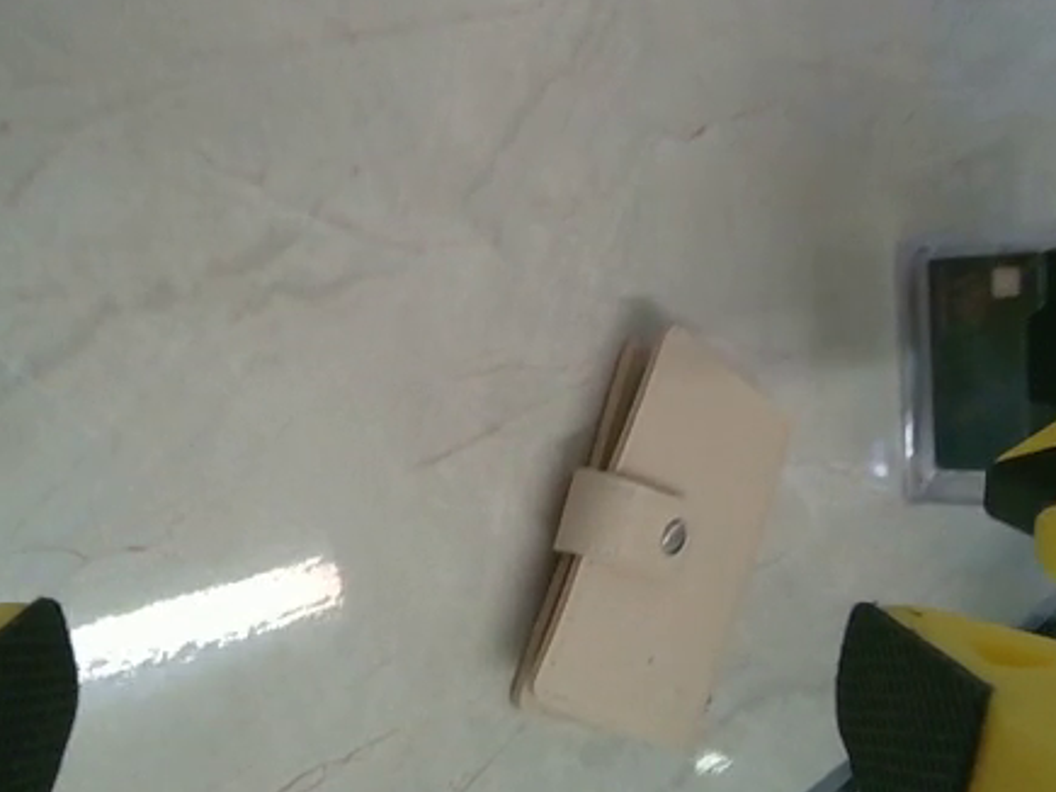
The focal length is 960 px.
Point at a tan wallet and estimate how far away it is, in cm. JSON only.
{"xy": [673, 491], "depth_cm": 26.3}
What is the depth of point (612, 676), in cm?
24.9
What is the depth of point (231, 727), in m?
0.196
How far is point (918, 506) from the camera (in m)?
0.395
